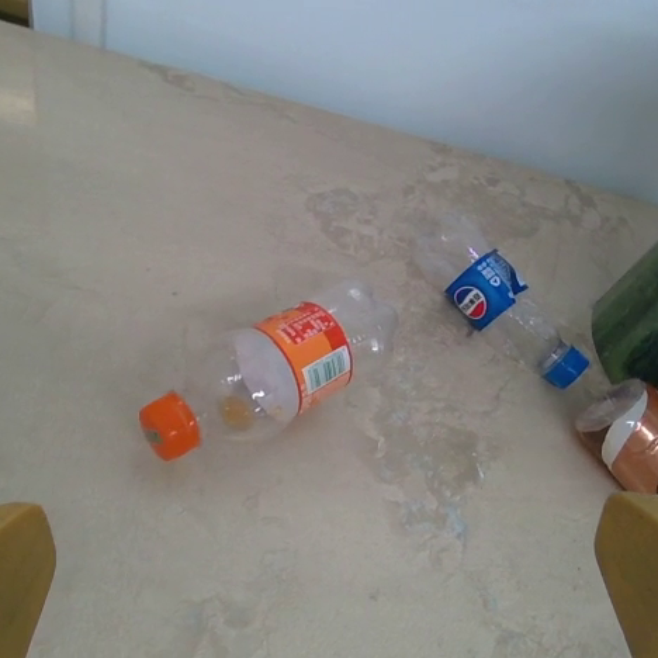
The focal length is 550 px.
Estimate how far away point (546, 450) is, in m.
0.383
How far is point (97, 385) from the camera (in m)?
0.307
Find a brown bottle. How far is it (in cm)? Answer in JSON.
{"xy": [655, 456], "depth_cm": 34.3}
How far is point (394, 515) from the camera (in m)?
0.319
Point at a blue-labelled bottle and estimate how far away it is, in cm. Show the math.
Position in the image: (456, 259)
Edge pixels: (433, 231), (567, 386)
Apparent size = √((567 − 433)² + (386 − 231)²) = 205 px
Physical size ≈ 15.3 cm
Depth = focal length × physical size ÷ apparent size = 550 × 15.3 ÷ 205 = 41.0 cm
